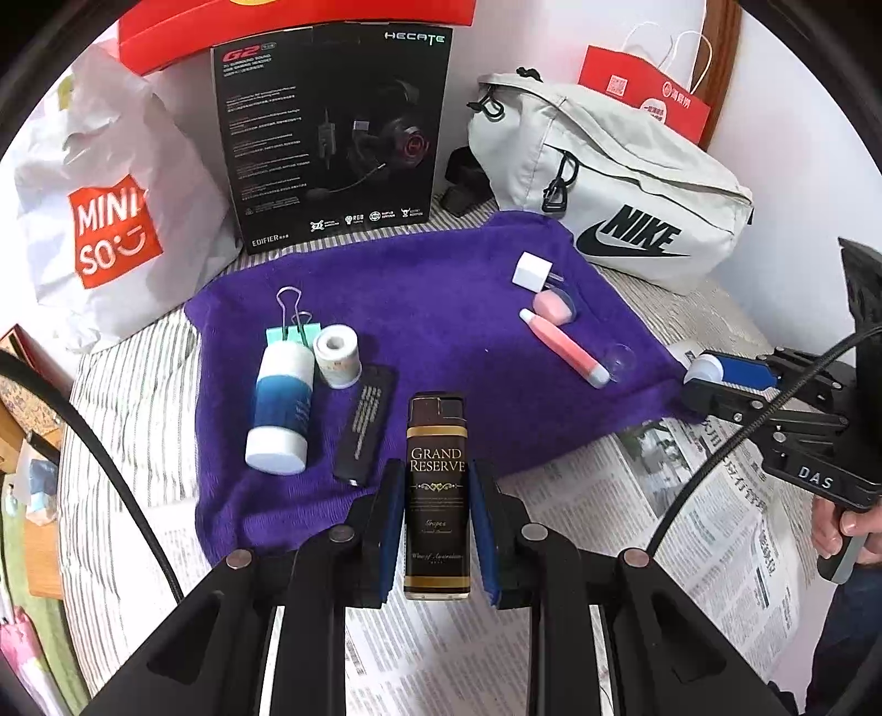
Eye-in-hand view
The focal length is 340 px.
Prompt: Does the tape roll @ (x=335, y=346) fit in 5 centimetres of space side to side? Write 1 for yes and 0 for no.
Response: 1

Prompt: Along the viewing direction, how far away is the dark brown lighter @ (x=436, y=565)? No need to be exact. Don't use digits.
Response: Ten centimetres

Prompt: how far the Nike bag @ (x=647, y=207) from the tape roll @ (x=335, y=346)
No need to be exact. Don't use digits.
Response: Thirty-three centimetres

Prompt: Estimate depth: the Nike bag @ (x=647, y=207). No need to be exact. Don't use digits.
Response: Twenty-seven centimetres

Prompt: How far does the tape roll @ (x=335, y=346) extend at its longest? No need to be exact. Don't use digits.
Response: Four centimetres

